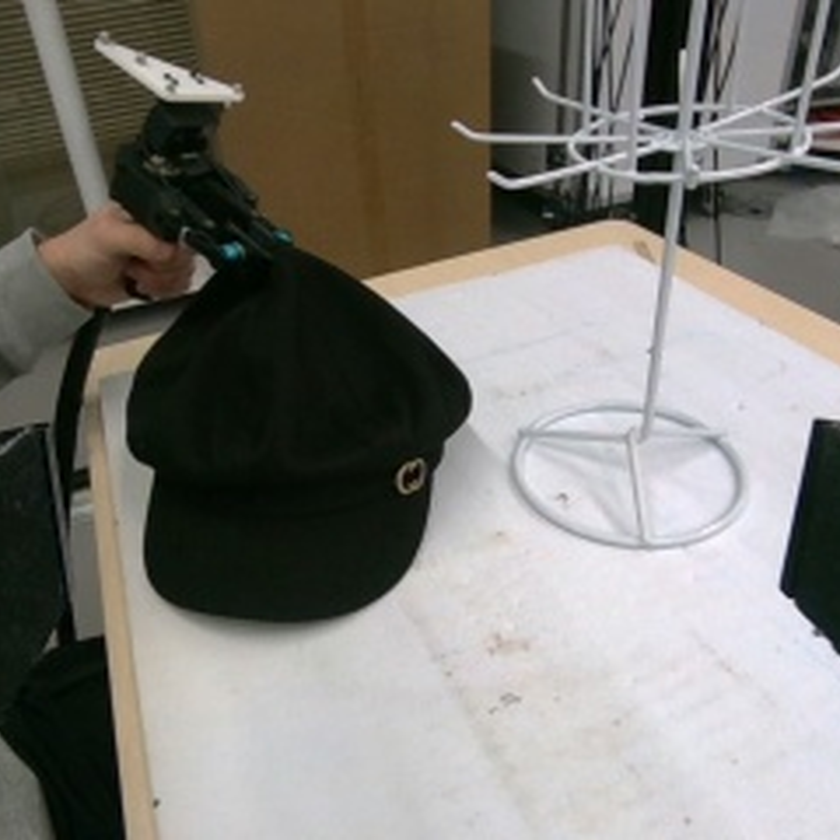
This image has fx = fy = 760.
<question>Teleop here, how wide is the cap at (299, 456) so I can set the jaws, in millimeters? Roughly is fine.</question>
<answer>186</answer>
<question>Looking at this photo, what's the depth of the small gold emblem at (411, 477), in millimeters? Roughly is fine.</question>
<answer>427</answer>
<question>Depth to the cap at (299, 456), please. (Unit: millimeters) Roughly is fine.</question>
<answer>397</answer>
<question>Length of the straight line joining the cap at (299, 456) and the small gold emblem at (411, 477), in millimeters? Roughly is fine.</question>
<answer>69</answer>
